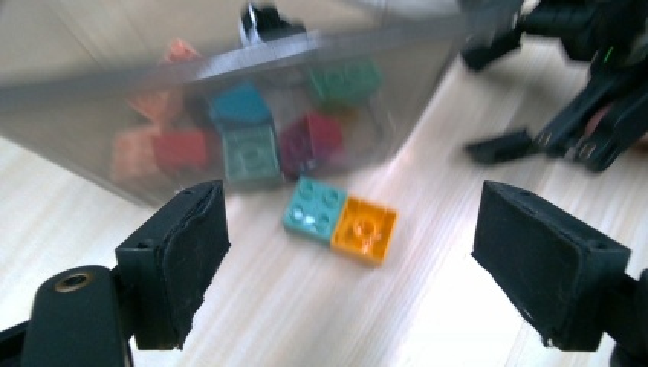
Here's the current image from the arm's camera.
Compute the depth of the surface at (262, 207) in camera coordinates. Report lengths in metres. 0.223m
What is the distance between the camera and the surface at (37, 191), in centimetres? 23.0cm
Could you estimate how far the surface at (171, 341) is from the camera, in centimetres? 7.0cm
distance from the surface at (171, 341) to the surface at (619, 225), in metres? 0.269m
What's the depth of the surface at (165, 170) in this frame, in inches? 6.9in
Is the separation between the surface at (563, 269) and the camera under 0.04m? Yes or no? No
